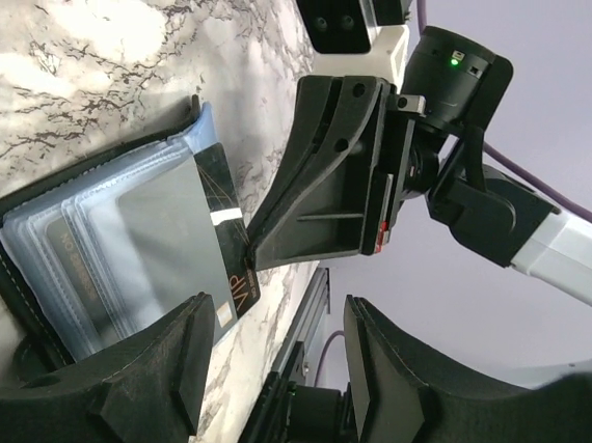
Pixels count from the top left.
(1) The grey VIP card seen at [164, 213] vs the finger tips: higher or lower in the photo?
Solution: Higher.
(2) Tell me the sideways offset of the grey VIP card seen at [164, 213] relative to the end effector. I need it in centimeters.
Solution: Left 4 centimeters.
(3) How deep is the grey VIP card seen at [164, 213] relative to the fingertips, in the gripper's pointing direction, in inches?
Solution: 1 inch.
